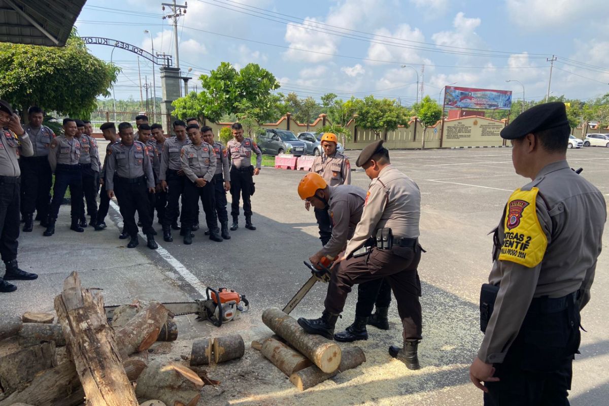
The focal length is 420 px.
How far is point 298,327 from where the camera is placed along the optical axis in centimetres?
332

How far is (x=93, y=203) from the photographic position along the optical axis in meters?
7.40

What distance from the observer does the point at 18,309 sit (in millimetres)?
4035

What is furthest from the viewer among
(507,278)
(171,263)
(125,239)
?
(125,239)

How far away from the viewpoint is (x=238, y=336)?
10.9 ft

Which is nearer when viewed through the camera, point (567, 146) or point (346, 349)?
point (567, 146)

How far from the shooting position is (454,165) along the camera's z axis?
842 inches

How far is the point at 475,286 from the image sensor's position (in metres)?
5.11

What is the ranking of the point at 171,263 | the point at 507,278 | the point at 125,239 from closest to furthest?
the point at 507,278 < the point at 171,263 < the point at 125,239

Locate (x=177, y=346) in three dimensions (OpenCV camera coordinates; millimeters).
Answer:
(-1066, 1206, 3482)

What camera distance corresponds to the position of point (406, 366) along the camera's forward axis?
3.32 meters

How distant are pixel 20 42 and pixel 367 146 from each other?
22.0 ft

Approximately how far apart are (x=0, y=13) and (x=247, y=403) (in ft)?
22.0

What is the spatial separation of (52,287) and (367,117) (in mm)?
30880

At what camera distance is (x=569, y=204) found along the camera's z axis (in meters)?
1.69

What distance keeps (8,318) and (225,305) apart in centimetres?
183

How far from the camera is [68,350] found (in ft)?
8.65

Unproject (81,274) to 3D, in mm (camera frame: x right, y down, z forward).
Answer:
(-2712, 867, 5051)

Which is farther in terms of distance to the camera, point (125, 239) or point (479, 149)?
point (479, 149)

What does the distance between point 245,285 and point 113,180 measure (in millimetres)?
3059

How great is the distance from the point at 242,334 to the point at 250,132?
18643 mm

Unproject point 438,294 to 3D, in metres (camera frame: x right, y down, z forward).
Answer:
(1.56, 1.06, 4.82)
